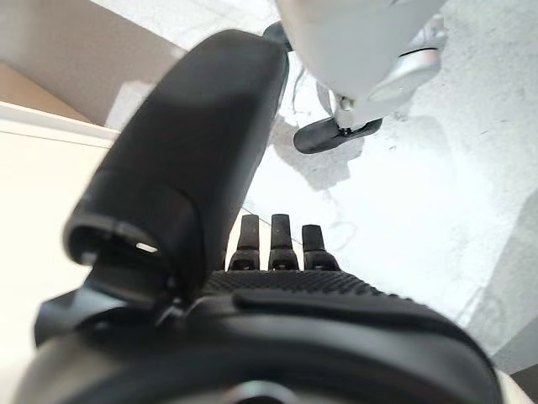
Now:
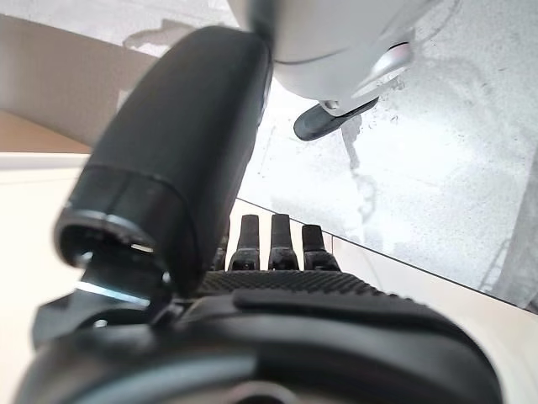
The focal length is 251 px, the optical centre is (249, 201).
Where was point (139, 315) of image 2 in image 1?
on the gripper
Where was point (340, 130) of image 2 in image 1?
[337, 150]
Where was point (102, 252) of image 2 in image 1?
on the gripper
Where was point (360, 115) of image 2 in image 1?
[360, 139]
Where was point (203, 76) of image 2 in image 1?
moved
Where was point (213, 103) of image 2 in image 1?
on the gripper
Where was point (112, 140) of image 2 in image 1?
on the gripper
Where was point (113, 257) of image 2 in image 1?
on the gripper
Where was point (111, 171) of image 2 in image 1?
on the gripper
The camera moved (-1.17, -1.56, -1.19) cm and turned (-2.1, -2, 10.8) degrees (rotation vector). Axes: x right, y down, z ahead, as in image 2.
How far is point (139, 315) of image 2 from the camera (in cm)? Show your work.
Match in image 1: it moves with the camera, so can't triangulate
Estimated depth ≈ 5.0 cm
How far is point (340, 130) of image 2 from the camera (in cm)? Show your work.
Match in image 1: (337, 150)
Lens distortion: small
With the camera's turn undone = (337, 150) rotated by (2.1, 2, -10.8) degrees = (335, 123)
Parallax in y = 123 − 130 = -7 px, too small to triangulate
Estimated depth ≈ 60.9 cm
